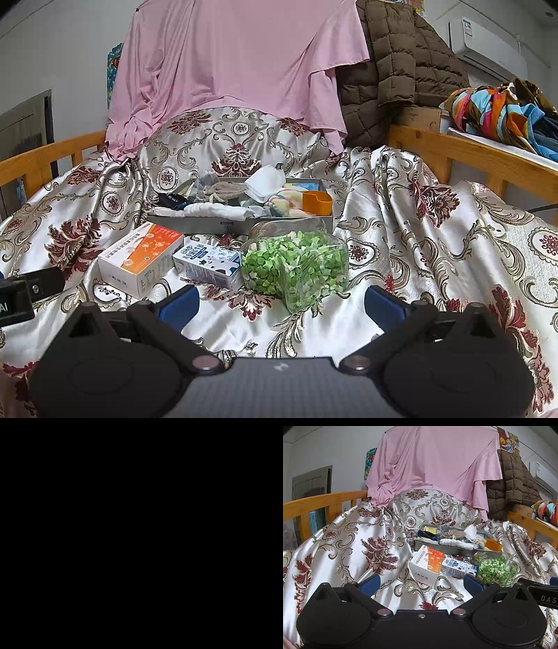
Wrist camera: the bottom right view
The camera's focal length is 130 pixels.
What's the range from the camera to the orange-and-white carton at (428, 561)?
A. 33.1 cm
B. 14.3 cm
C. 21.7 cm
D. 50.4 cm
A.
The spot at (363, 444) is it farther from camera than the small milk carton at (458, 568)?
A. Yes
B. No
A.
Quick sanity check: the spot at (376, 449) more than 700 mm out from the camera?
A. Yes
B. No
A.
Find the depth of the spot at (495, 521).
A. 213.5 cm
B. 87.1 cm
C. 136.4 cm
B.
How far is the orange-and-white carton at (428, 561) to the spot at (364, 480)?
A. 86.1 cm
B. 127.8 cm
B.
